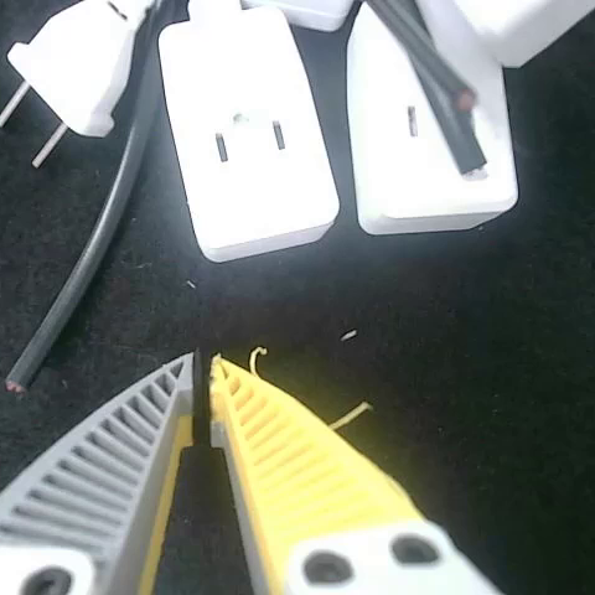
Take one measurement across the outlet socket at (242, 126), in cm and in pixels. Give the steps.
True size ≈ 3.1 cm
Endpoints: (175, 142), (315, 110)
Apparent size = √((315 - 175)² + (142 - 110)²) = 144 px
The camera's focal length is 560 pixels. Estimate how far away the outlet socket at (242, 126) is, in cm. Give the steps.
Distance from the camera = focal length × true size / apparent size = 560 × 3.1 / 144 = 12.1 cm
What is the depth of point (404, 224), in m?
0.13
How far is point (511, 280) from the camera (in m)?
0.14
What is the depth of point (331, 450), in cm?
9.5
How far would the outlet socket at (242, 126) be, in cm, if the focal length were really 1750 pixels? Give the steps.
Distance from the camera = focal length × true size / apparent size = 1750 × 3.1 / 144 = 37.7 cm
